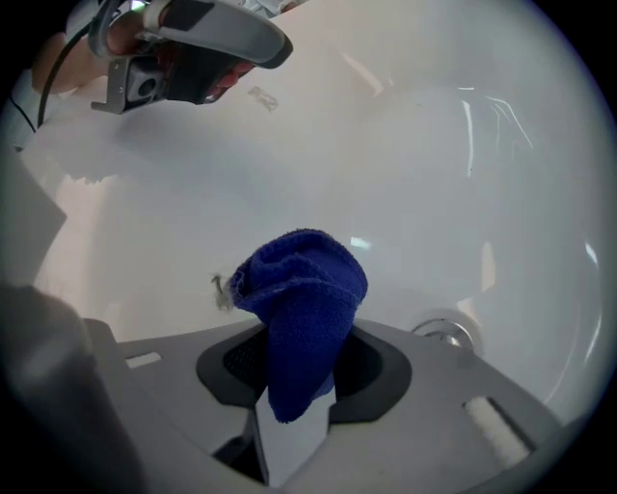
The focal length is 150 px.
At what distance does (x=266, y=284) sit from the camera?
74 millimetres

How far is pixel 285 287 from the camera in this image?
67 mm

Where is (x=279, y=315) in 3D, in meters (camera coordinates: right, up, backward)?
(-0.015, -0.037, -0.070)

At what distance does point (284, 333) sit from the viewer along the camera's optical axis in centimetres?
6.7

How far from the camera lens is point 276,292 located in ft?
0.22

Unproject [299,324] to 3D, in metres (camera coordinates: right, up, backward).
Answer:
(-0.004, -0.039, -0.065)

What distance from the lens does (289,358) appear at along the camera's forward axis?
0.213 ft

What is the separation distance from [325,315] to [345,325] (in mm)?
14

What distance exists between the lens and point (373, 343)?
6.1 cm

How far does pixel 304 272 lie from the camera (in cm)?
7.3

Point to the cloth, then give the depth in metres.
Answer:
[301,303], 0.066 metres

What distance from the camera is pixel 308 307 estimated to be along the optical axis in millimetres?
66
